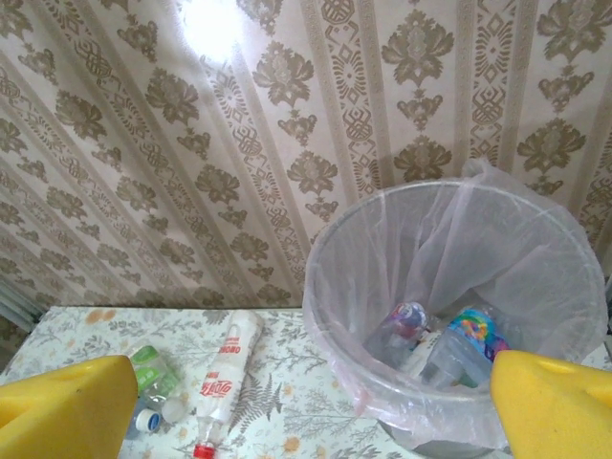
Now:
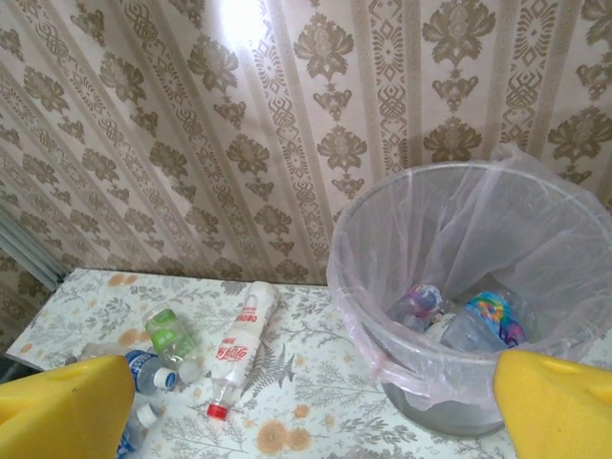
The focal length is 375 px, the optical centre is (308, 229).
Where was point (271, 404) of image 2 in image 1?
[260, 439]
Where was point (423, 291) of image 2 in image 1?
[406, 310]
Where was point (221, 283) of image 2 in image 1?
[203, 312]
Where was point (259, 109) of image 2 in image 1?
[224, 139]
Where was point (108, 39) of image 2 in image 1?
[60, 78]
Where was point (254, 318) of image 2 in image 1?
[238, 349]
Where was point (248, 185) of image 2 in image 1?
[220, 215]
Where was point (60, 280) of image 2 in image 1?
[36, 320]
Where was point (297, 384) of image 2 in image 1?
[286, 416]
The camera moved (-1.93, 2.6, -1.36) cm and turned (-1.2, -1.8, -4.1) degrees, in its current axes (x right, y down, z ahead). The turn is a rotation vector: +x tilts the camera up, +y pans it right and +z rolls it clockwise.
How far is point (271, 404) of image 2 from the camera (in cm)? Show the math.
Match in image 1: (260, 439)
Lens distortion: small
Without the rotation = (260, 439) rotated by (1.2, 1.8, 4.1) degrees = (258, 425)
Parallax in y = 425 − 404 = 21 px
Pixels from centre = 425 − 229 = 196 px
Depth = (focal length × move down − pixels from centre × move ahead) ÷ parallax = (375 × 2.6 − 196 × (-1.36)) ÷ 21 = (975 − (-266.56)) ÷ 21 = 1241.56 ÷ 21 = 59.1 cm
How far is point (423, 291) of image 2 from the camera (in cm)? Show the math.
Match in image 1: (406, 310)
Lens distortion: small
Without the rotation = (406, 310) rotated by (1.2, 1.8, 4.1) degrees = (412, 310)
Parallax in y = 310 − 291 = 19 px
Pixels from centre = 310 − 229 = 81 px
Depth = (focal length × move down − pixels from centre × move ahead) ÷ parallax = (375 × 2.6 − 81 × (-1.36)) ÷ 19 = (975 − (-110.16)) ÷ 19 = 1085.16 ÷ 19 = 57.1 cm
